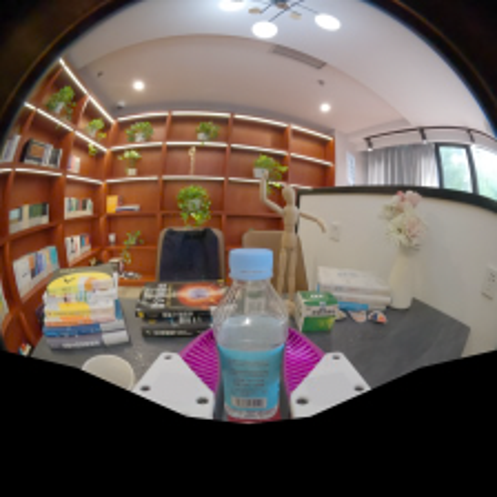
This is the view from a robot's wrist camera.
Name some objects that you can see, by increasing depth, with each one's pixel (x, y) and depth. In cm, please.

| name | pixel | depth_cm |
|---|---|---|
| white cup | [112, 369] | 16.2 |
| green and white box | [316, 311] | 39.1 |
| book | [154, 300] | 40.8 |
| wooden mannequin figure | [289, 211] | 44.6 |
| white vase | [402, 271] | 44.8 |
| book | [333, 280] | 52.0 |
| black chair | [185, 254] | 97.3 |
| green potted plant | [140, 132] | 178.1 |
| green potted plant | [132, 156] | 184.4 |
| book | [112, 200] | 196.3 |
| green potted plant | [207, 132] | 200.2 |
| green potted plant | [134, 238] | 210.3 |
| green potted plant | [194, 203] | 211.5 |
| green potted plant | [262, 163] | 216.4 |

